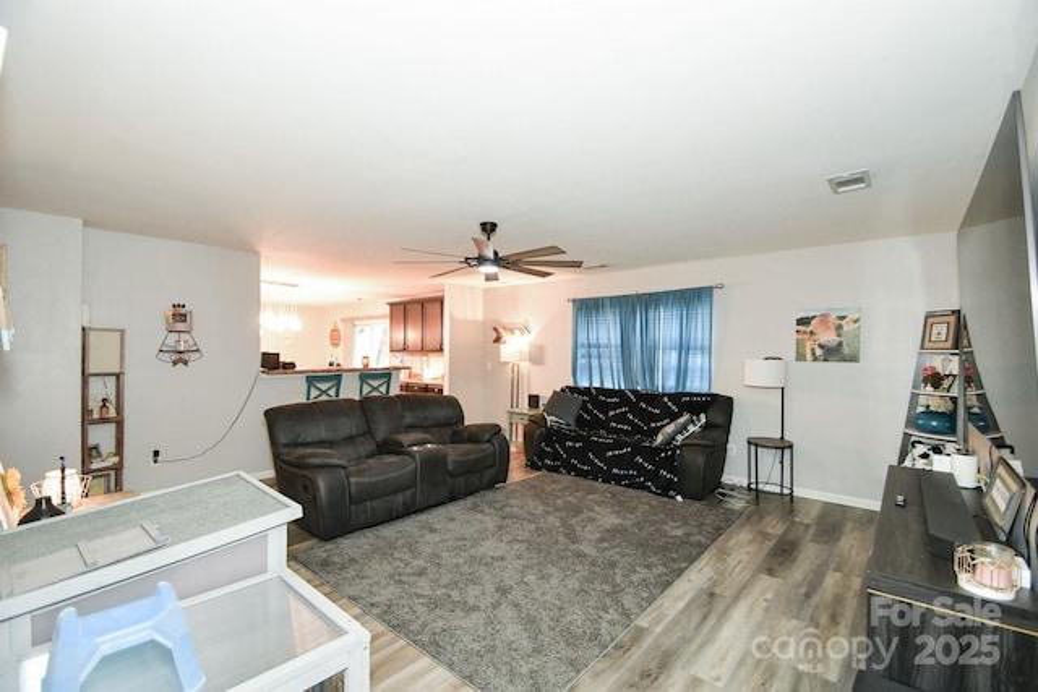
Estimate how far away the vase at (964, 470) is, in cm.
255.3
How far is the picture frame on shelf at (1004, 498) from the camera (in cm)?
187.2
